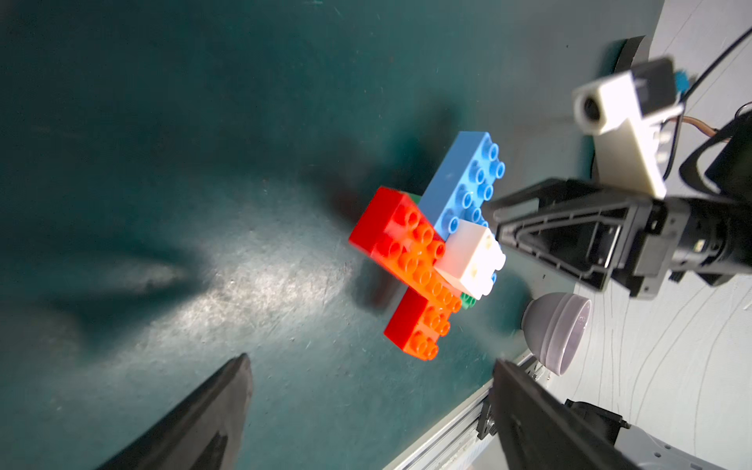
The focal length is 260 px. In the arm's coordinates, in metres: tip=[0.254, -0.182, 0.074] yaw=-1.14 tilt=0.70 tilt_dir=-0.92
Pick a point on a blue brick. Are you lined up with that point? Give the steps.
Blue brick: pixel (460, 188)
Going straight down, the gripper lands at: (297, 297)
Gap right in the picture ≈ 0.083 m
Gap up in the picture ≈ 0.052 m
Picture right, in the arm's axes = (cos(yaw), sin(yaw)) = (cos(-1.14), sin(-1.14)) = (0.418, -0.909)
Picture up, in the arm's axes = (-sin(yaw), cos(yaw)) = (0.909, 0.418)
Move = gap right * picture right + gap up * picture up = 0.083 * (0.418, -0.909) + 0.052 * (0.909, 0.418) = (0.082, -0.054) m
New position = tip + move = (0.254, -0.182) + (0.082, -0.054) = (0.336, -0.236) m
Length of the move = sqrt(0.082^2 + (-0.054)^2) = 0.098 m
Lined up (within 0.02 m)? 0.098 >= 0.02, so no
